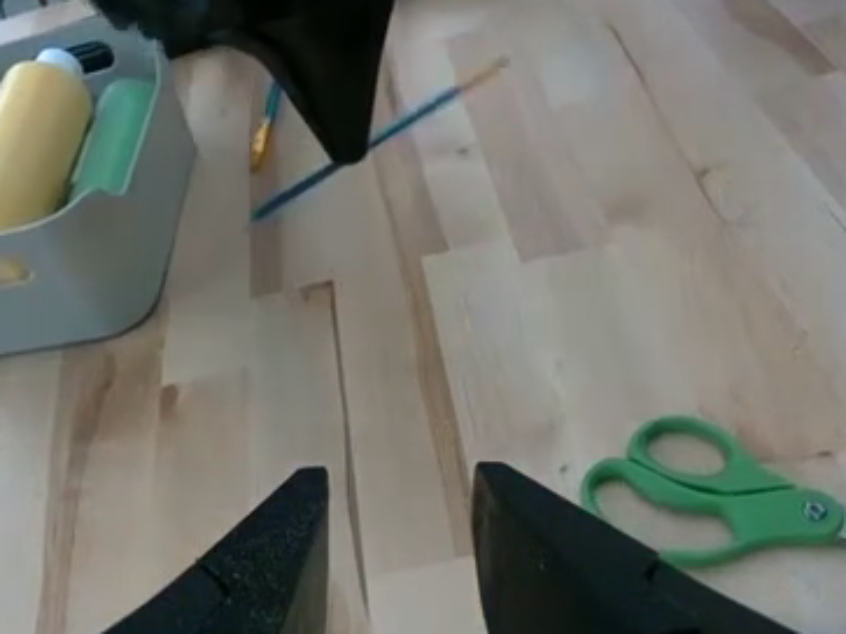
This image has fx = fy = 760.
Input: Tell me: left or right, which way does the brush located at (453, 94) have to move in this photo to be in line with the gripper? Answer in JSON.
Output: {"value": "left"}
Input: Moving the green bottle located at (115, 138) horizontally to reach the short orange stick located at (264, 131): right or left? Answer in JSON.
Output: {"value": "right"}
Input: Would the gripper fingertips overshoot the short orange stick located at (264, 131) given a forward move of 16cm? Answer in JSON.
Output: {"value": false}
